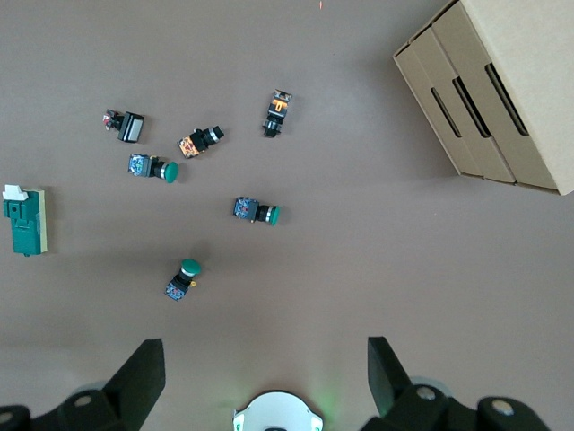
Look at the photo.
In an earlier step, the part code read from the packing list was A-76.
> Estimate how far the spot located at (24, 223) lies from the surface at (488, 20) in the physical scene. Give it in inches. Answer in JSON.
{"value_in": 29.9}
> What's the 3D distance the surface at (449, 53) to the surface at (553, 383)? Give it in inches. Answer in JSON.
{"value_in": 27.9}
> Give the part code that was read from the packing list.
A-76
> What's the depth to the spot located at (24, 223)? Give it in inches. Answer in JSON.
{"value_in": 24.4}
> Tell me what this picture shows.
Several small electrical-looking parts, some with teal caps, lie scattered on a grey surface with a beige unit at the top right and black gripper arms at the bottom.
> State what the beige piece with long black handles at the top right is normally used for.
It is normally used for storing things.
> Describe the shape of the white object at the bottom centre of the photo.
It has a rounded, dome-like top edge.
